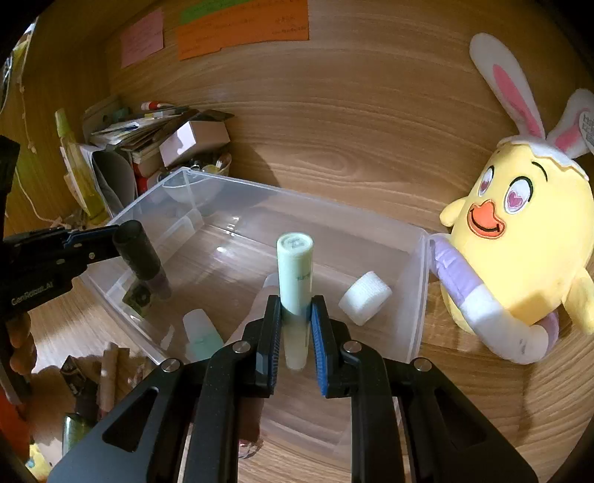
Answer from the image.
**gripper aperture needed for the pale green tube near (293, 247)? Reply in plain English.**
For the pale green tube near (293, 247), the width is 0.014 m.

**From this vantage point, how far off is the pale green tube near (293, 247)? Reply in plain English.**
The distance from the camera to the pale green tube near (293, 247) is 0.090 m.

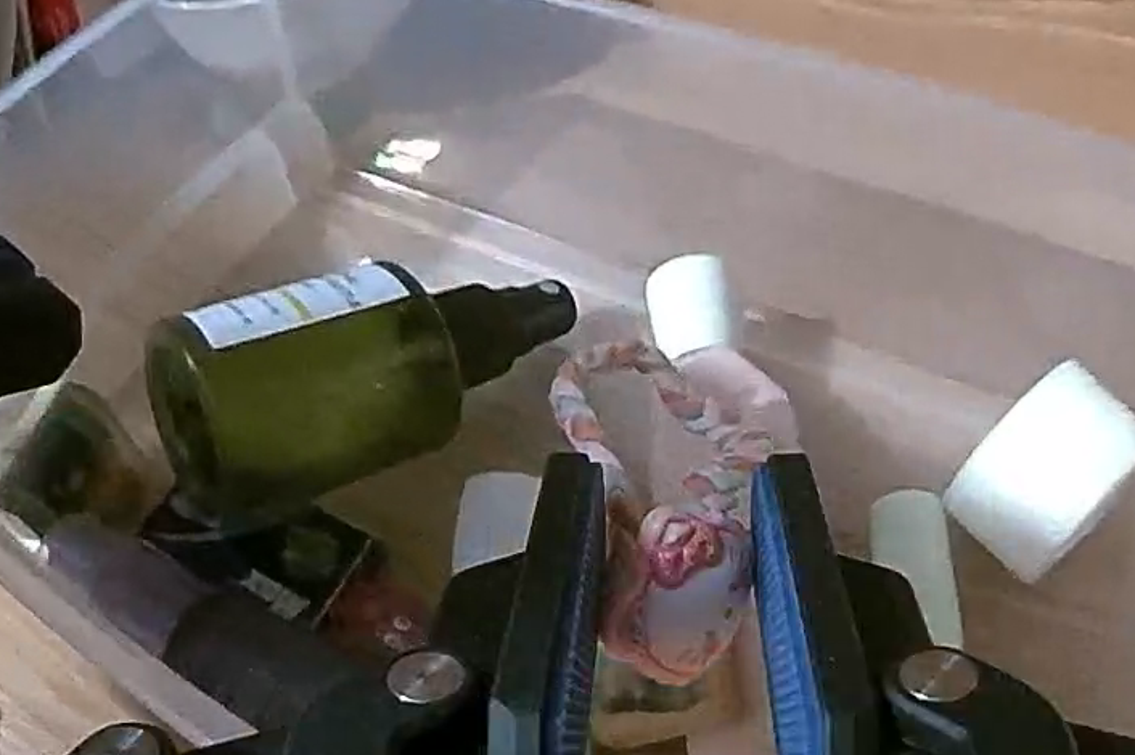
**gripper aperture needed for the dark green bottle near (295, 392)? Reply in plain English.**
For the dark green bottle near (295, 392), the width is 0.038 m.

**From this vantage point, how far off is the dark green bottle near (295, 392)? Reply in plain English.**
The distance from the camera to the dark green bottle near (295, 392) is 0.166 m.

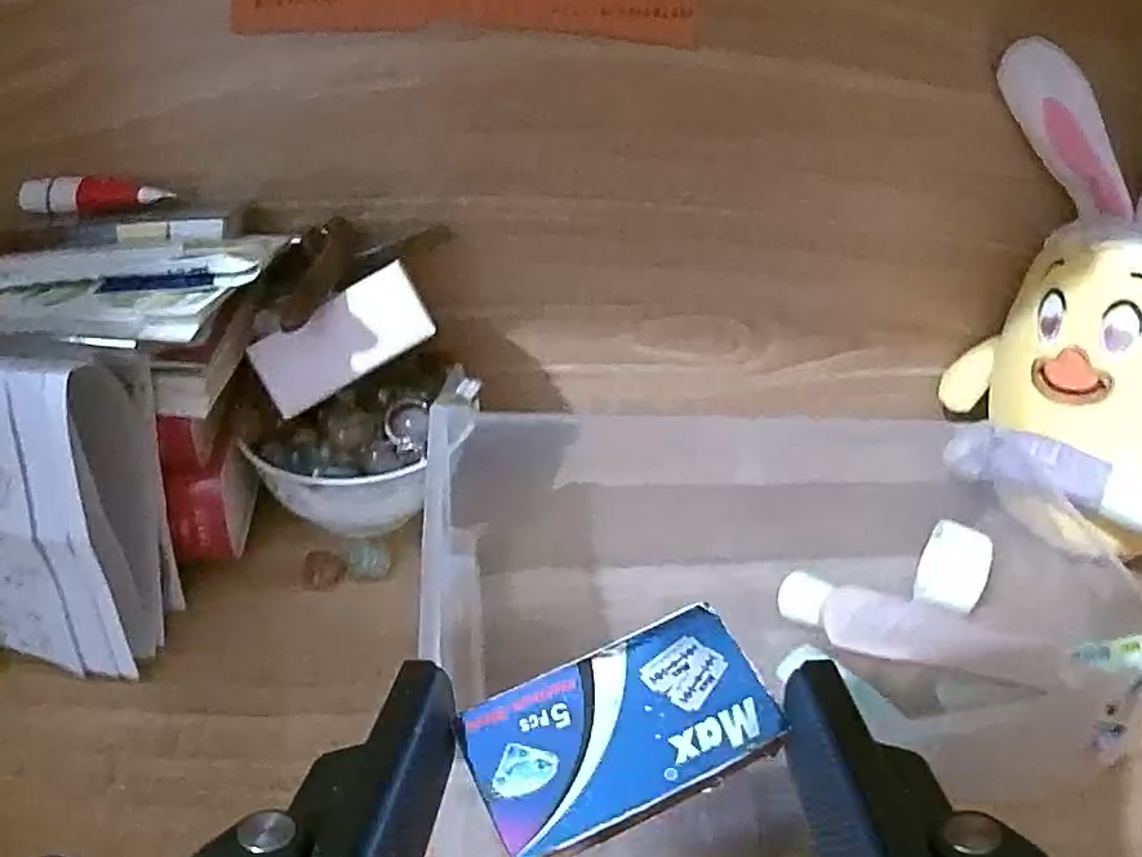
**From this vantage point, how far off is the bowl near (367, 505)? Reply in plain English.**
The distance from the camera to the bowl near (367, 505) is 0.309 m.

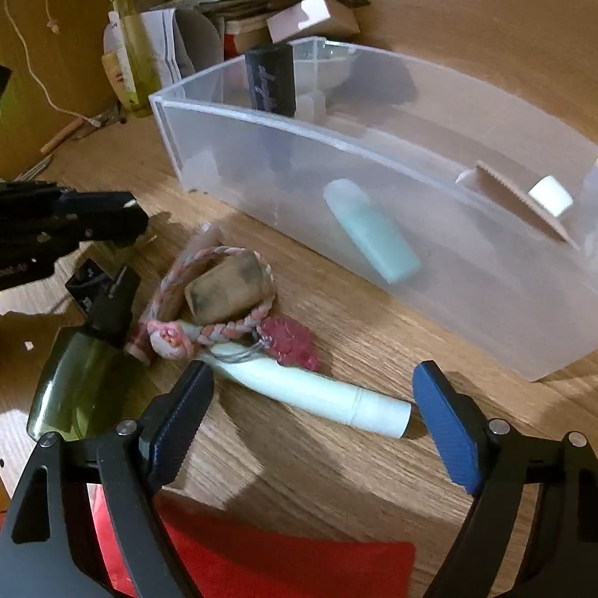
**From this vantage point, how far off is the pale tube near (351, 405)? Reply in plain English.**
The distance from the camera to the pale tube near (351, 405) is 0.105 m.

